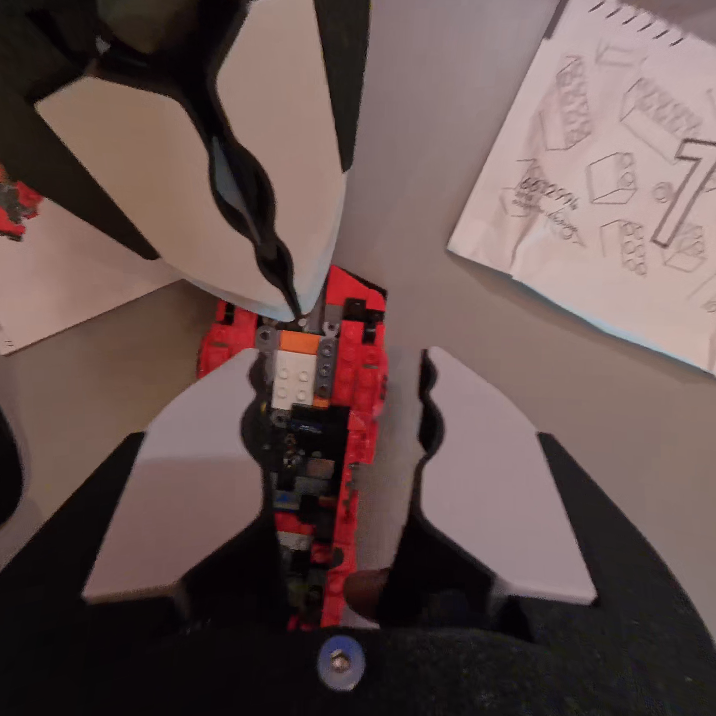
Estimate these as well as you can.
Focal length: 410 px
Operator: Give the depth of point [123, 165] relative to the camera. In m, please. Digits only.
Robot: 0.096
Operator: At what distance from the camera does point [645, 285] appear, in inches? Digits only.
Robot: 6.3
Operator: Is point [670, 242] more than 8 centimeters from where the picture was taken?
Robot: yes
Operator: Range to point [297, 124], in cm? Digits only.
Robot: 10.6
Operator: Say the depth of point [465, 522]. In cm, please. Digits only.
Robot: 7.0
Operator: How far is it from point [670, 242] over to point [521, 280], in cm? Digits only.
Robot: 5.6
